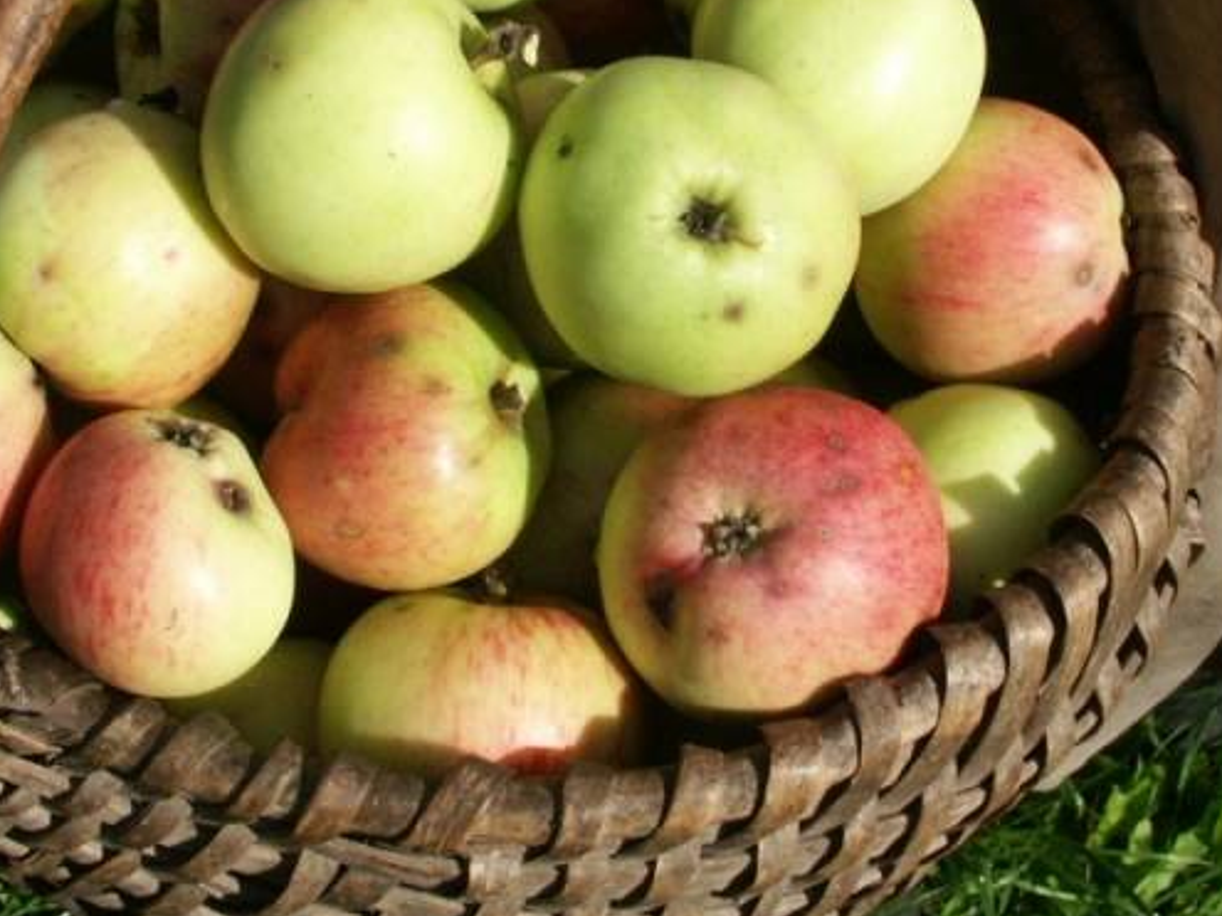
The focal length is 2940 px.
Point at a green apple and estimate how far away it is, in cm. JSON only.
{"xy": [687, 228], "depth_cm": 59.1}
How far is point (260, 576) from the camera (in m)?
0.598
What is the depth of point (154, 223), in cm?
62.1
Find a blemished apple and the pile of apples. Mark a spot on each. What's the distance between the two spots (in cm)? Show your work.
Blemished apple: pixel (771, 551), depth ≈ 57.6 cm
Pile of apples: pixel (401, 243), depth ≈ 61.2 cm
Offset in the image plane ≈ 9.5 cm
Depth offset = 61.2 − 57.6 = 3.6 cm
Distance = √(offset in the image plane² + depth offset²) = √(9.5² + 3.6²) = 10.2 cm
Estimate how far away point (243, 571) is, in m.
0.593
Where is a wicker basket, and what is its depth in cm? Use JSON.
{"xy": [188, 778], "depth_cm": 53.7}
